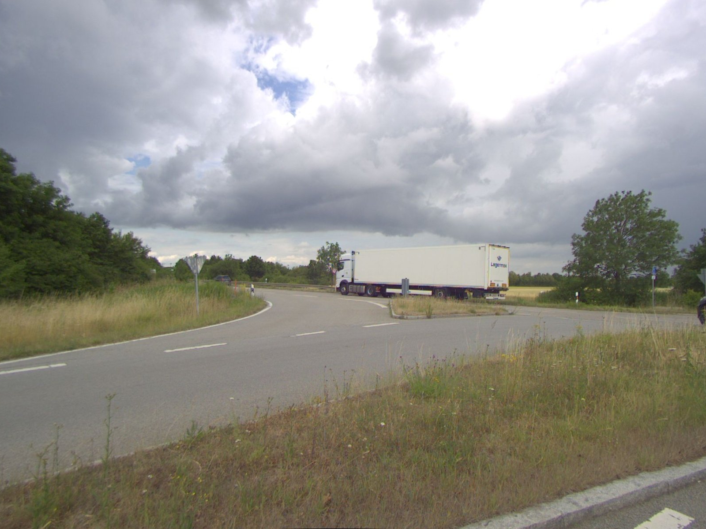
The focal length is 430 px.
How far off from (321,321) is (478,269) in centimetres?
1860

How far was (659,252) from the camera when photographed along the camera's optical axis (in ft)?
106

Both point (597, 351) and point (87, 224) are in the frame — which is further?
point (87, 224)

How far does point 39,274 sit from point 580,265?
119ft

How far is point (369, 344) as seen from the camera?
30.4 feet

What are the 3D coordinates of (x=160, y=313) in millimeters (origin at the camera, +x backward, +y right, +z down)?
(-15459, -6966, 1708)

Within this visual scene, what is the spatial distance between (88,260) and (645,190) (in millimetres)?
40149

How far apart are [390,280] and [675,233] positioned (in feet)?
69.6

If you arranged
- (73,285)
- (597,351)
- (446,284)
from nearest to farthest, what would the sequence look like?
1. (597,351)
2. (73,285)
3. (446,284)

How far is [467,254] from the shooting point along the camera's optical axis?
98.8 feet

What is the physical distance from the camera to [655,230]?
3309cm

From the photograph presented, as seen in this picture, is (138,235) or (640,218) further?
(138,235)

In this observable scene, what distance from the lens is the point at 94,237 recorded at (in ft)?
106

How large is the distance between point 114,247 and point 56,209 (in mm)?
8261

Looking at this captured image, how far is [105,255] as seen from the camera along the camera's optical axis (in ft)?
107

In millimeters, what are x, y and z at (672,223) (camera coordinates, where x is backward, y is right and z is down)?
(-33849, 24119, -2997)

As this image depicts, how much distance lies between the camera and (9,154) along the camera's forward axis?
76.9 feet

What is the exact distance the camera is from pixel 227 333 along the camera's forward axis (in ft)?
35.7

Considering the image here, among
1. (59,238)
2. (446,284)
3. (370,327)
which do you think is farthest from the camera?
(446,284)

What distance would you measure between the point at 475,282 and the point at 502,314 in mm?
13392

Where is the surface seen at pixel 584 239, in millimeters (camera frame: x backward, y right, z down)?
(-35798, 18593, -1965)

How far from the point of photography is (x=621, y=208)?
36.9 metres

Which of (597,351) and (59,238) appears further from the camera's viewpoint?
(59,238)
